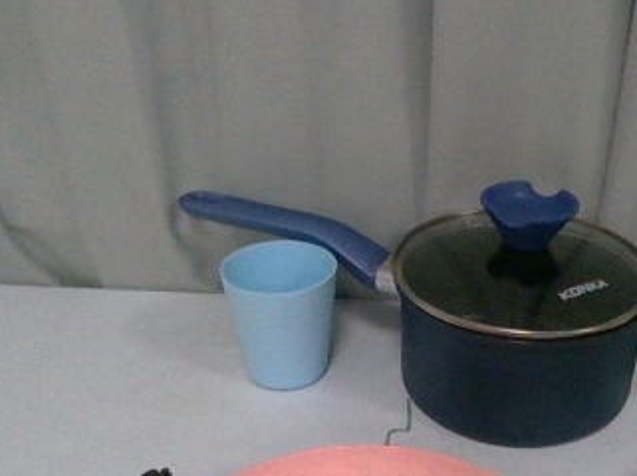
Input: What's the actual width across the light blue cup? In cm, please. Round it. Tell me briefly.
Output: Looks like 6 centimeters.
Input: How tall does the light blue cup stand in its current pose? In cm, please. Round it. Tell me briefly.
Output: I'd say 9 centimeters.
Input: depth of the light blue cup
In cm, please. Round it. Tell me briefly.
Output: It's 50 centimeters away.
